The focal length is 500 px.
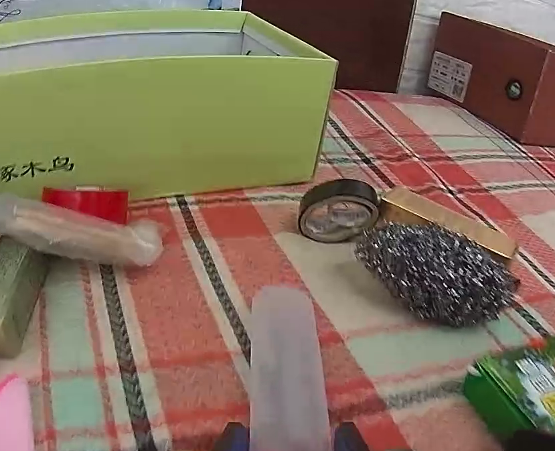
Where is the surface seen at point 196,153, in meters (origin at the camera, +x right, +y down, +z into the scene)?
(-0.047, -0.043, 0.287)

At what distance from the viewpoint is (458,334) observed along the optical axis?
0.224 meters

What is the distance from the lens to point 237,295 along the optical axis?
0.743 feet

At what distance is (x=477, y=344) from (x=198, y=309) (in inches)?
5.18

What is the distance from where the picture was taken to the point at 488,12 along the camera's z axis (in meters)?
0.598

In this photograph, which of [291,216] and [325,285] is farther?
[291,216]

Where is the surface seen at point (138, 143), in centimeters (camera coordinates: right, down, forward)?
(-7.6, -4.7, 26.7)

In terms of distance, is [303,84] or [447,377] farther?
[303,84]

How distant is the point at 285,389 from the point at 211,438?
3.1cm

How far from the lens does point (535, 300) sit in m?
0.258

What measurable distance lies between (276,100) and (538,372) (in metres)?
0.202

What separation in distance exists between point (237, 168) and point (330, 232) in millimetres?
73

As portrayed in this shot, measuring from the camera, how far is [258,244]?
264mm

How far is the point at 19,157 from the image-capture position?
240 millimetres

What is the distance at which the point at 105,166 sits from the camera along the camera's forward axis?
0.267 metres

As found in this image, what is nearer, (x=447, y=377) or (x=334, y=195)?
(x=447, y=377)

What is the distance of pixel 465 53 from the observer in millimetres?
536

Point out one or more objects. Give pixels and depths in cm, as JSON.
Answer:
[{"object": "lime box", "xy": [99, 128], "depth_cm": 25.2}, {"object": "translucent strip", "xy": [286, 396], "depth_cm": 15.7}]
